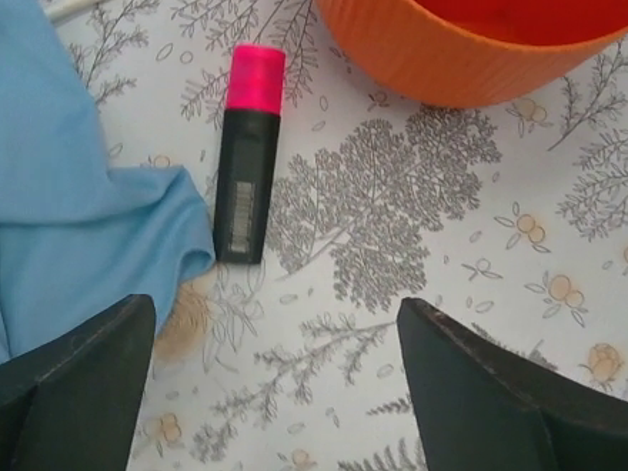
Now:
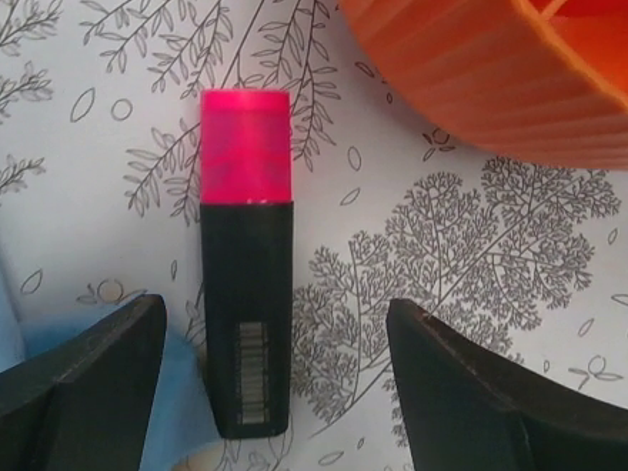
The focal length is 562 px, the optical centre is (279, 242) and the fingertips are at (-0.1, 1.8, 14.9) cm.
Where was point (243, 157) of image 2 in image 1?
[253, 83]
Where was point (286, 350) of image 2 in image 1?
[265, 213]
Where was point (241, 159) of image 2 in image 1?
[252, 84]
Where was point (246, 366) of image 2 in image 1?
[238, 211]
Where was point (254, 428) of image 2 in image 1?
[238, 256]
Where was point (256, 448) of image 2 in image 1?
[238, 281]
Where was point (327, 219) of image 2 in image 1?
[302, 137]
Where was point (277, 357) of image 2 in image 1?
[259, 210]
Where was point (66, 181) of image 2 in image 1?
[146, 94]
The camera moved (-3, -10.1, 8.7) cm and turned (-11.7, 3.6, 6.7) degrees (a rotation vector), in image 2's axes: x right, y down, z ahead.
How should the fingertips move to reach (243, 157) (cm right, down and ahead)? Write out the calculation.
In image 1: (253, 83)
Lens distortion: small
Without the rotation = (253, 83) rotated by (11.7, -3.6, -6.7) degrees = (186, -45)
Disparity in y = -45 − 157 = -202 px
Pixels from centre = -45 − 242 = -287 px
Depth = (focal length × move down − pixels from centre × move ahead) ÷ disparity = (562 × (-10.1) − (-287) × 8.7) ÷ (-202) = (-5676.2 − (-2496.9)) ÷ (-202) = -3179.3 ÷ (-202) = 15.7 cm
Right of the camera = (x − centre x) × depth ÷ focal length = (243 − 279) × 15.7 ÷ 562 = -1.0 cm
Down from the camera = (y − centre y) × depth ÷ focal length = (157 − 242) × 15.7 ÷ 562 = -2.4 cm
From the fingertips = (right, down, depth) − fingertips = (-1.0, -2.4, 15.7) − (-0.1, 1.8, 14.9) = (-0.9, -4.2, 0.8) cm
If I closed now, would that point be between the fingertips? no
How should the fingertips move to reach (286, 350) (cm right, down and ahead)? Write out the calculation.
In image 1: (265, 213)
Lens distortion: small
Without the rotation = (265, 213) rotated by (11.7, -3.6, -6.7) degrees = (218, 99)
Disparity in y = 99 − 350 = -251 px
Pixels from centre = 99 − 242 = -143 px
Depth = (focal length × move down − pixels from centre × move ahead) ÷ disparity = (562 × (-10.1) − (-143) × 8.7) ÷ (-251) = (-5676.2 − (-1244.1)) ÷ (-251) = -4432.1 ÷ (-251) = 17.7 cm
Right of the camera = (x − centre x) × depth ÷ focal length = (286 − 279) × 17.7 ÷ 562 = 0.2 cm
Down from the camera = (y − centre y) × depth ÷ focal length = (350 − 242) × 17.7 ÷ 562 = 3.4 cm
From the fingertips = (right, down, depth) − fingertips = (0.2, 3.4, 17.7) − (-0.1, 1.8, 14.9) = (0.3, 1.6, 2.8) cm
If I closed now, would that point be between the fingertips? no
